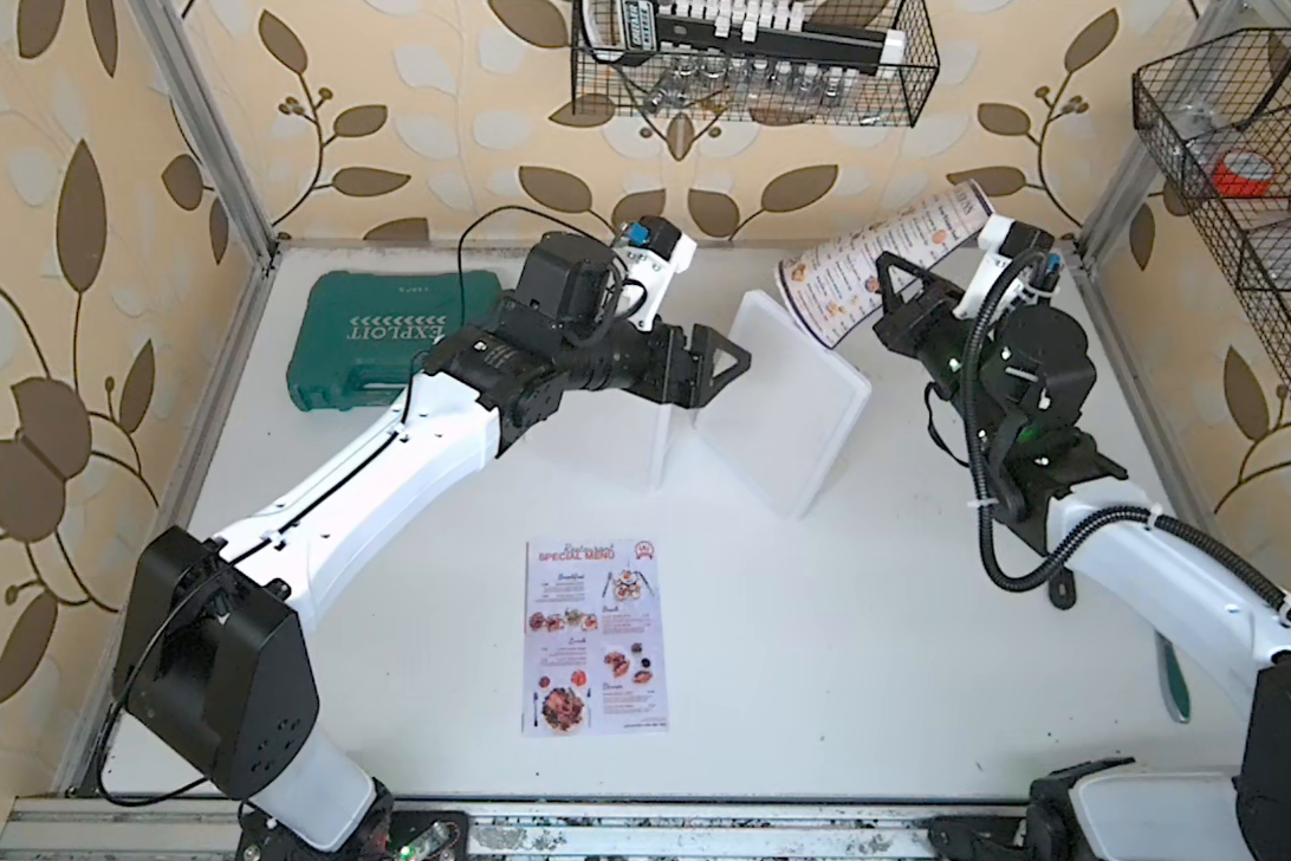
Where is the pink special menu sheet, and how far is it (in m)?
(592, 639), 0.883 m
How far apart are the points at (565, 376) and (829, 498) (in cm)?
46.9
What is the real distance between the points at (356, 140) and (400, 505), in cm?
73.7
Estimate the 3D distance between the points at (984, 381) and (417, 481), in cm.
42.0
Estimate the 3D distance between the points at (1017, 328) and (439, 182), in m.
0.803
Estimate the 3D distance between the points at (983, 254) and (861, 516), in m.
0.369
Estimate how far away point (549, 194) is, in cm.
119.7
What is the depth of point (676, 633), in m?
0.882
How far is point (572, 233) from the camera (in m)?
0.647
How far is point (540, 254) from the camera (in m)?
0.610
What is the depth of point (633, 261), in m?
0.709
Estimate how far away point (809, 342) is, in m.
0.850
